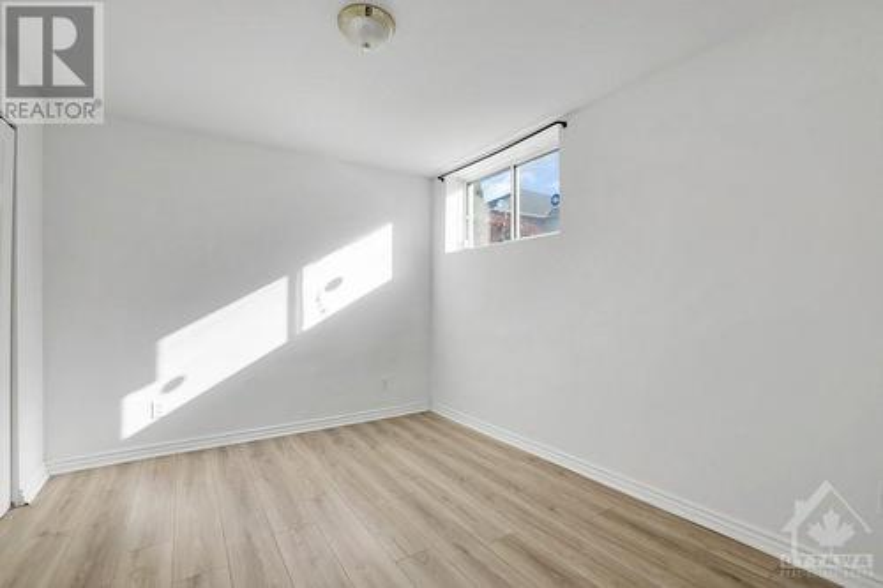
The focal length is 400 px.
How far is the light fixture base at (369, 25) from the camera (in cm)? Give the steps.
Opposite edges: (336, 24), (396, 24)
Real span ≈ 27.8 cm
Span in the image = 396 - 336 = 60 px
Depth = focal length × real span / span in the image = 400 × 27.8 / 60 = 185.3 cm
